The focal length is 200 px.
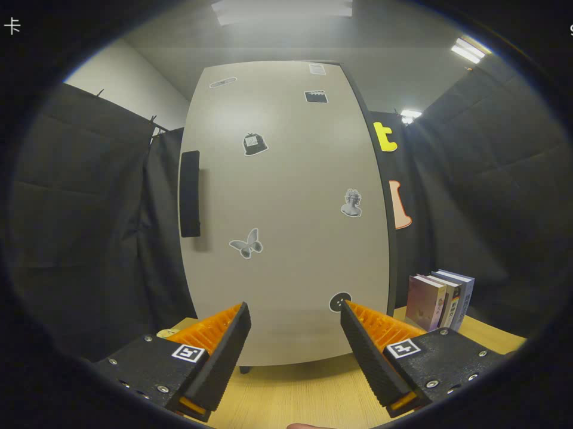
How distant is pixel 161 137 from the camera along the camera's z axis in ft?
3.370

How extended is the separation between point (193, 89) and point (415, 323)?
3044mm

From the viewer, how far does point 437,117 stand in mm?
867

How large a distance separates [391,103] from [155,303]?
127.16 inches

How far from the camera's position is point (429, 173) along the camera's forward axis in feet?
3.235

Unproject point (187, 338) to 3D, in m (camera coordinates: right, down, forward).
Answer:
(-0.062, 0.085, 0.084)

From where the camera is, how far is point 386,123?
1158mm

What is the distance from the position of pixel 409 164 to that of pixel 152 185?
1.573 m

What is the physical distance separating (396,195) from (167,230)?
1.278 meters

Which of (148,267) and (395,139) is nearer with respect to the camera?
(148,267)

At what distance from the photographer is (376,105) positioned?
189.3cm

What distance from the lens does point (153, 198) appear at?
90.7 centimetres

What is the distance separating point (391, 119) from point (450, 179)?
2.269ft

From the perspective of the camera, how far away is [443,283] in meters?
0.360

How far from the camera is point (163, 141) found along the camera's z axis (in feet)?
3.359

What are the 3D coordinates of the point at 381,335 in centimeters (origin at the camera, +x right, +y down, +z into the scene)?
(5.7, 8.6, 8.8)

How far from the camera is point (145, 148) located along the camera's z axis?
96.5 cm

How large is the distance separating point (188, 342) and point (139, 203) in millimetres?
1127

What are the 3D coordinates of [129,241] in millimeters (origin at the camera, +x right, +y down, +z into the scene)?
(-823, 149, 770)
